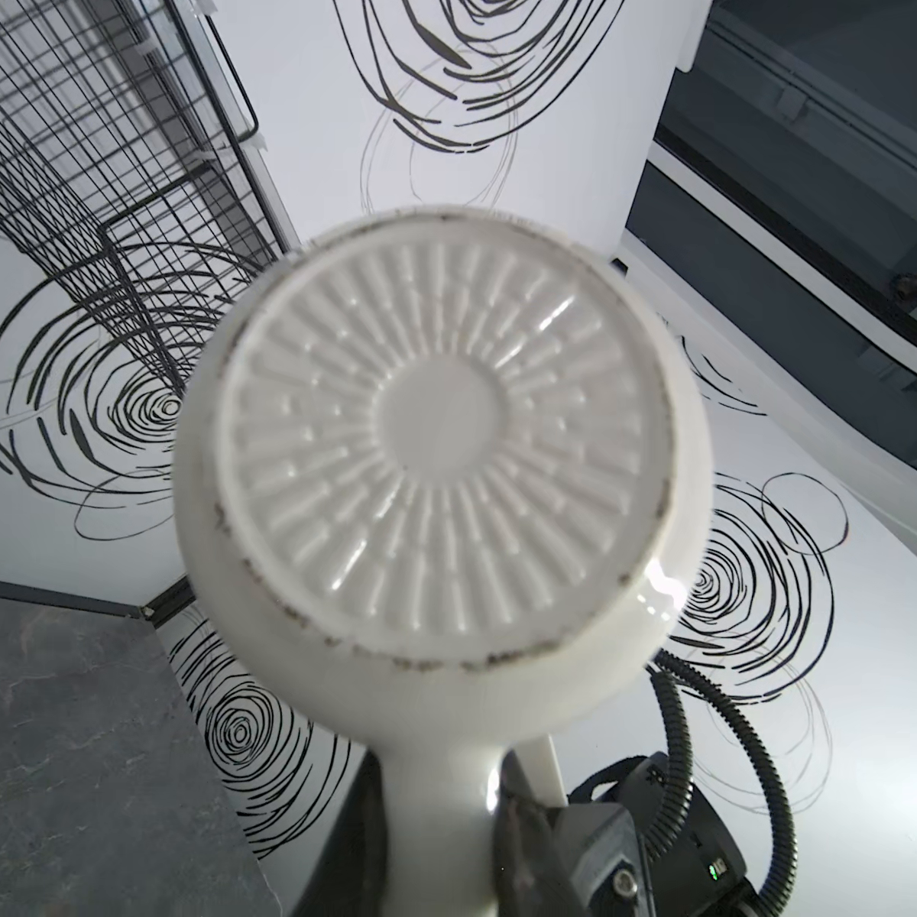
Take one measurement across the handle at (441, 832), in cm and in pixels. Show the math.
True size ≈ 1.4 cm
Opposite edges: (387, 832), (492, 832)
Apparent size = 492 - 387 = 105 px
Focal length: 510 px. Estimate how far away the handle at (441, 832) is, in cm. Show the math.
Depth = focal length * true size / apparent size = 510 * 1.4 / 105 = 6.8 cm
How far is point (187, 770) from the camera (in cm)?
60.9
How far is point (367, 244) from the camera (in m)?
0.084
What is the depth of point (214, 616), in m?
0.071
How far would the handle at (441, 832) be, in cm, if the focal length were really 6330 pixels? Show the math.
Depth = focal length * true size / apparent size = 6330 * 1.4 / 105 = 84.4 cm
